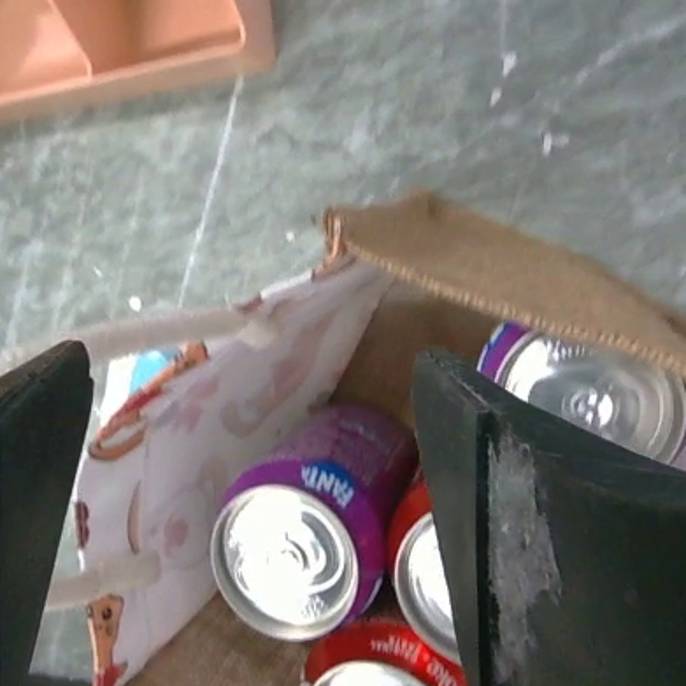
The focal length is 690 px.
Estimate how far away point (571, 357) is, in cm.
20.6
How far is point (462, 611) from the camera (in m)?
0.112
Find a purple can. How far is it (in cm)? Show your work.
Pixel: (297, 544)
Edge pixels: (225, 495), (384, 540)
Apparent size = √((384 - 225)² + (540 - 495)²) = 165 px
Actual size ≈ 5.8 cm
Depth = focal length · actual size / apparent size = 690 · 5.8 / 165 = 24.3 cm
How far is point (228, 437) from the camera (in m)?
0.287
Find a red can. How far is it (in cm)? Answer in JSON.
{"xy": [376, 655], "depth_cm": 23.3}
